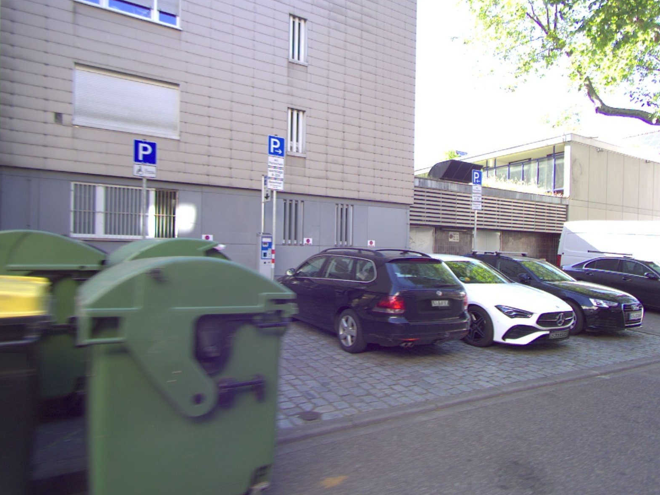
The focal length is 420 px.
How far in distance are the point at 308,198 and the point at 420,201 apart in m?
4.85

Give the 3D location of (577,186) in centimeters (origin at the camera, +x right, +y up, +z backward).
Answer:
(1238, 292, -2076)

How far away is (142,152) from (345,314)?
4.91 meters

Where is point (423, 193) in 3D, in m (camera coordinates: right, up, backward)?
(3.56, 1.97, -15.80)

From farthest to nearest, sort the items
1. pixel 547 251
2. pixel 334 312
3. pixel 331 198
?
1. pixel 547 251
2. pixel 331 198
3. pixel 334 312

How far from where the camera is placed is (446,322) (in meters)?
5.72

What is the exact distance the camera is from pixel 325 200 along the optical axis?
13593 mm

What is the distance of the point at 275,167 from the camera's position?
926 cm

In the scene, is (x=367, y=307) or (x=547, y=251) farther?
(x=547, y=251)

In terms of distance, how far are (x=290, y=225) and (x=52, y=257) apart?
9990 millimetres

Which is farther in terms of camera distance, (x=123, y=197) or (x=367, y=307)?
(x=123, y=197)

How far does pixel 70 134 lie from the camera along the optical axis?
1001 centimetres

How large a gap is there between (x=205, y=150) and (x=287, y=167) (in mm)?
2486

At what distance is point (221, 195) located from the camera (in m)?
11.9

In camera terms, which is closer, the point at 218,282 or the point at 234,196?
the point at 218,282

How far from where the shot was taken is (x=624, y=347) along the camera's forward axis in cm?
703

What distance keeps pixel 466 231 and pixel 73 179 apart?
14.7 metres

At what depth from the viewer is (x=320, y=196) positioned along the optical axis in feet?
44.3

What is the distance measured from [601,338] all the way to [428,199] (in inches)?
360

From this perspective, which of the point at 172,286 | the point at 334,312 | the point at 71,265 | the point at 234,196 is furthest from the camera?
the point at 234,196

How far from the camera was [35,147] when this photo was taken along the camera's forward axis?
31.7 ft

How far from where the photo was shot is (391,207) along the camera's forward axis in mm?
14978

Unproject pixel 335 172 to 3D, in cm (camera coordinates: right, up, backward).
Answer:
(17, 235, -1368)
